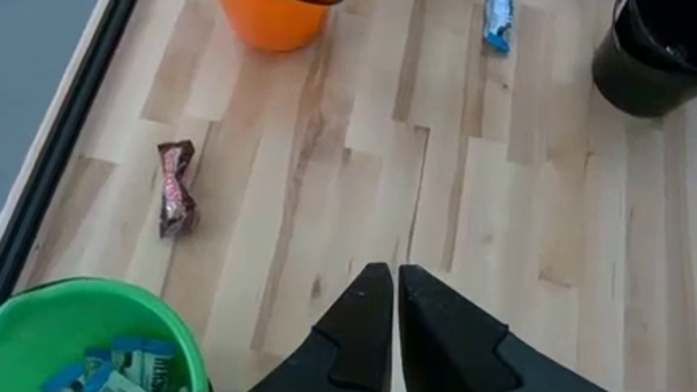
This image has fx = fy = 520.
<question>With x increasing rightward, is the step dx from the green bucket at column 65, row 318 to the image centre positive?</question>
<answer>yes</answer>
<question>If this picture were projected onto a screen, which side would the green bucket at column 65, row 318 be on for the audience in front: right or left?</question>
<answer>left</answer>
